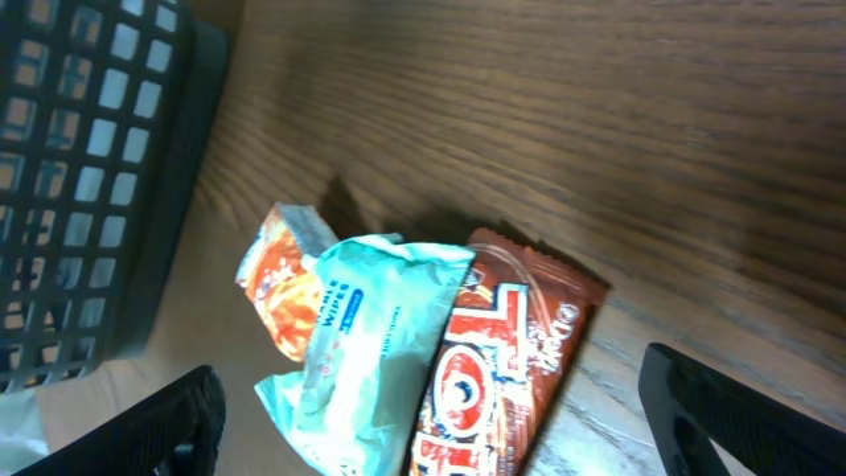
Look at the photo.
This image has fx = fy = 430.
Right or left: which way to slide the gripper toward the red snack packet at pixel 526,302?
Right

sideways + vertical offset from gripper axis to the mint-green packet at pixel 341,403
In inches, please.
Left: 1.2 in, down: 2.3 in

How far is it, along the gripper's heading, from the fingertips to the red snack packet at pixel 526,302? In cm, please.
5.2 cm

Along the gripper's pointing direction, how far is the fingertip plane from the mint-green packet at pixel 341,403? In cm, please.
5.3 cm

